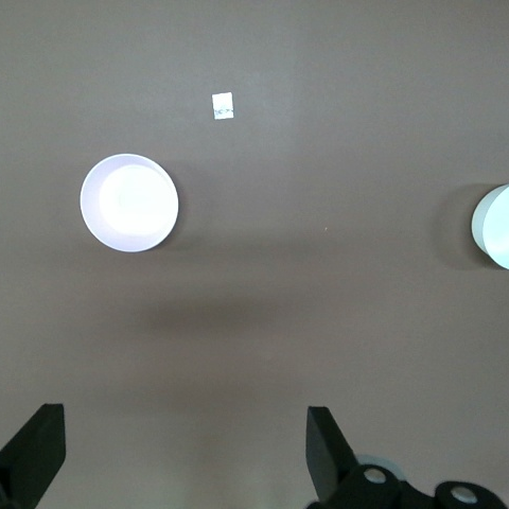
[request] How much do the fingers need to go left or right to get in line with the white bowl at (128, 193)?
Options: left 10.1 centimetres | right 10.1 centimetres
[reply] left 10.1 centimetres
[request] To aim straight at the white bowl at (128, 193), how far up or down in the gripper's own frame should the gripper travel?
Options: up 11.5 centimetres | down 11.5 centimetres
[reply] up 11.5 centimetres
[request] How far past the fingertips, in the pointing direction, is the white bowl at (128, 193)?
Options: 38.7 centimetres | 63.0 centimetres | 166.9 centimetres | 102.5 centimetres
[reply] 38.7 centimetres
